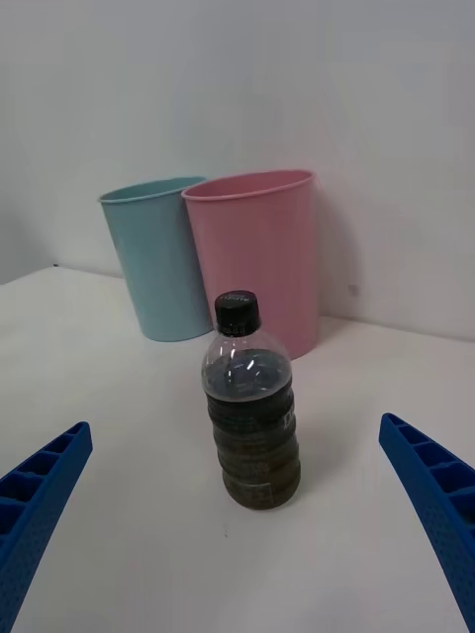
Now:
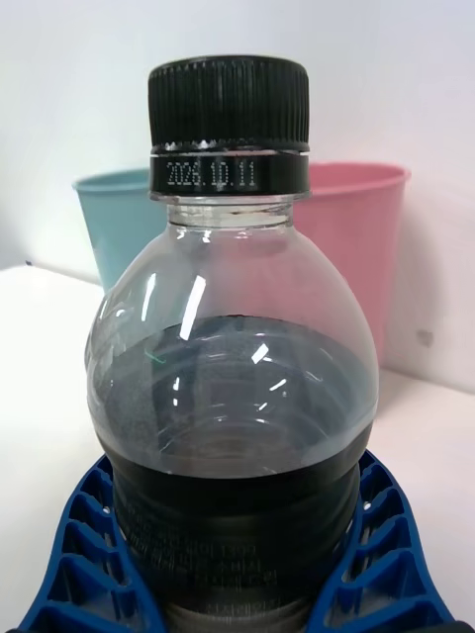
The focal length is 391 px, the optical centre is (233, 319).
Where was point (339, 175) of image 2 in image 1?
[280, 179]
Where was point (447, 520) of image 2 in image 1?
[349, 394]
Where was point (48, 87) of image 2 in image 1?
[69, 125]
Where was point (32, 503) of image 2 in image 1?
[88, 408]
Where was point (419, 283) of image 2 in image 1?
[342, 250]
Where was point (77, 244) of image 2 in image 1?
[97, 246]
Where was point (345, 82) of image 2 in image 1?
[278, 117]
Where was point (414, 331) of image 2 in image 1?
[345, 286]
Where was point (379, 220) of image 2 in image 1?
[290, 208]
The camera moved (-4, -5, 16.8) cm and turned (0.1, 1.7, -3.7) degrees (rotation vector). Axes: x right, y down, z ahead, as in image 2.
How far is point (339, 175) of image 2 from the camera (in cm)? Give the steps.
Same point in image 1: (280, 179)
Lens distortion: small
With the camera's turn undone = (280, 179) rotated by (-0.1, -1.7, 3.7) degrees = (277, 183)
Disparity in x = 277 − 339 = -62 px
Pixels from centre = 277 − 233 = 44 px
Depth = (focal length × move right − pixels from centre × move ahead) / disparity = (391 × (-4) − 44 × 16.8) / (-62) = (-1564 − 739.2) / (-62) = -2303.2 / (-62) = 37.1 cm
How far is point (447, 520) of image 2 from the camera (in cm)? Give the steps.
Same point in image 1: (349, 394)
Lens distortion: small
With the camera's turn undone = (349, 394) rotated by (-0.1, -1.7, 3.7) degrees = (331, 401)
Disparity in y = 401 − 520 = -119 px
Pixels from centre = 401 − 319 = 82 px
Depth = (focal length × move down − pixels from centre × move ahead) / disparity = (391 × (-5) − 82 × 16.8) / (-119) = (-1955 − 1377.6) / (-119) = -3332.6 / (-119) = 28.0 cm
